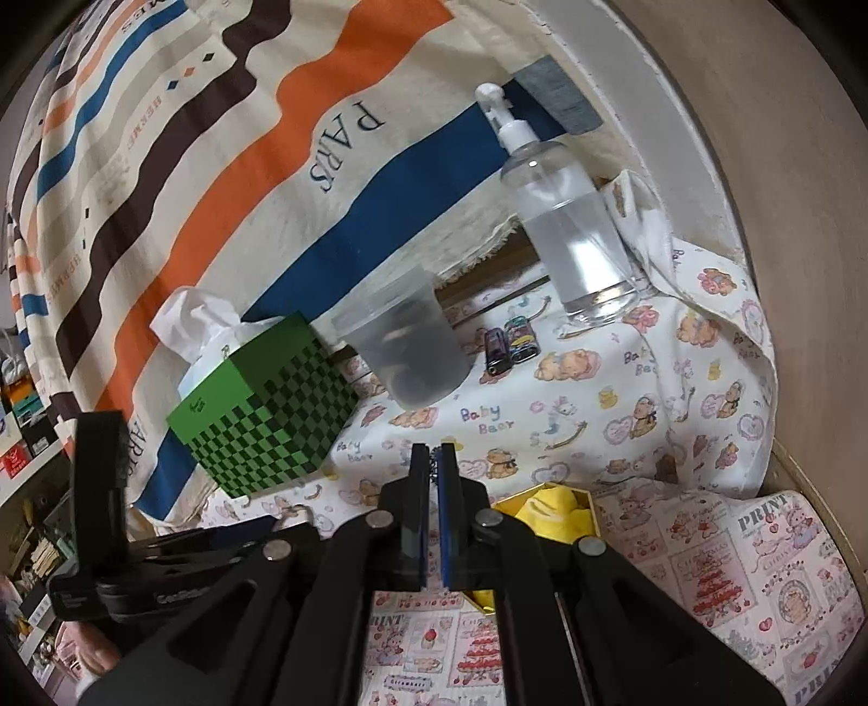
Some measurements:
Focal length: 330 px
In reality, the frosted plastic cup is 7.6 cm wide.
The camera's distance to the frosted plastic cup comes out to 25.8 cm.
The distance from the camera to the green checkered tissue box is 26.7 cm.
